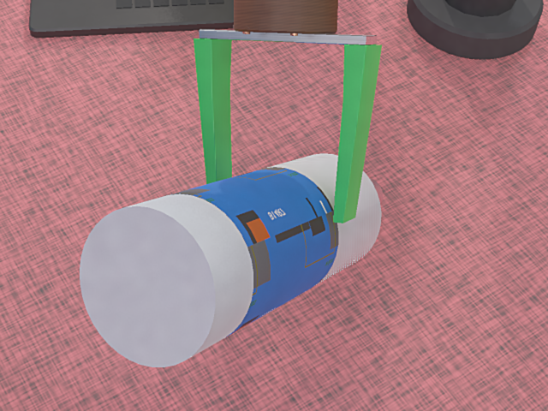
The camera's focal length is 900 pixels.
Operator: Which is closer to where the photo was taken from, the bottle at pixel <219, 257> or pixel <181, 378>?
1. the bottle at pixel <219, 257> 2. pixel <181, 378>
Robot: 1.
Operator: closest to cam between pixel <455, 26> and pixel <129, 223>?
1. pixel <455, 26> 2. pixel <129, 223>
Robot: 2.
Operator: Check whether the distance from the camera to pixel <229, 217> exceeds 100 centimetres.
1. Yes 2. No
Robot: 2.
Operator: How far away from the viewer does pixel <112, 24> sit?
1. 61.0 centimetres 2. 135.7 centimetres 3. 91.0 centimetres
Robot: 3.
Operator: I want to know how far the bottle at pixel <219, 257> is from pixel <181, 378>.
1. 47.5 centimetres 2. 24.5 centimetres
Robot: 2.
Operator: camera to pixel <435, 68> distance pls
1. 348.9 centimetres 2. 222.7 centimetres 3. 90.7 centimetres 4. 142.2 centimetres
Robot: 3.
